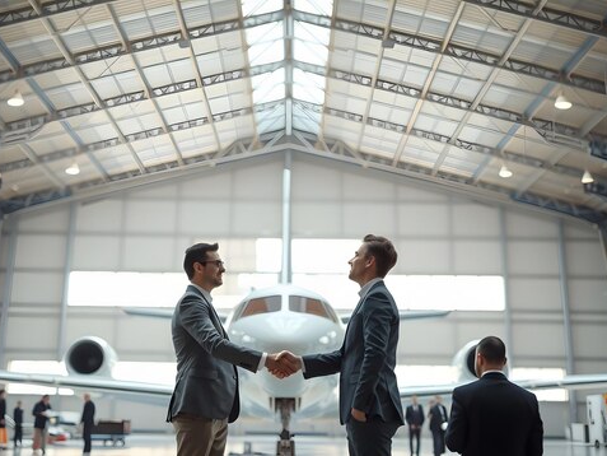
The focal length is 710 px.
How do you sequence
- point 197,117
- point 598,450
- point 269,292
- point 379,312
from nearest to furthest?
point 379,312
point 269,292
point 598,450
point 197,117

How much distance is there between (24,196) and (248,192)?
416 inches

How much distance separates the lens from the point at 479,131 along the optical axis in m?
28.5

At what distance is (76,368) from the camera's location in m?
16.9

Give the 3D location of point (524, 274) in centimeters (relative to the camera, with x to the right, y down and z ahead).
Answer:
(1041, 218, 3375)

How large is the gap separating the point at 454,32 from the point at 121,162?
56.2 ft

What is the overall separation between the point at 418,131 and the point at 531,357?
1177cm

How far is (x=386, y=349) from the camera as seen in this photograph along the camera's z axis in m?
4.48

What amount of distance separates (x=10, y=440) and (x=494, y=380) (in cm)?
2997

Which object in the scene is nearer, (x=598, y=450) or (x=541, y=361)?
(x=598, y=450)

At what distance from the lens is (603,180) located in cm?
3015

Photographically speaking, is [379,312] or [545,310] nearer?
[379,312]

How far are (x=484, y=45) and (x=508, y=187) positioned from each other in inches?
500

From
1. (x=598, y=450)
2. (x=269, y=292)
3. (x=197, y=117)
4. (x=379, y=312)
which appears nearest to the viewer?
(x=379, y=312)

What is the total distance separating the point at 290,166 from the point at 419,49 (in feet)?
43.3

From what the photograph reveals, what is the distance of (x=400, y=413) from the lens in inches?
174

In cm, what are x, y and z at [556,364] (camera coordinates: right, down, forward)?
(1149, 621, 3262)

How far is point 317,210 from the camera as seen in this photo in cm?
3428

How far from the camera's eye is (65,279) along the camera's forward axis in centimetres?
3310

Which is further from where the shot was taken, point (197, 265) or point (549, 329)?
point (549, 329)

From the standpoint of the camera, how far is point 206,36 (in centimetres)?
2293

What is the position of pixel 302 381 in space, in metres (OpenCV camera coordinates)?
(-0.02, 2.45, 11.39)

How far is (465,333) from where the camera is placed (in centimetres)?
3283
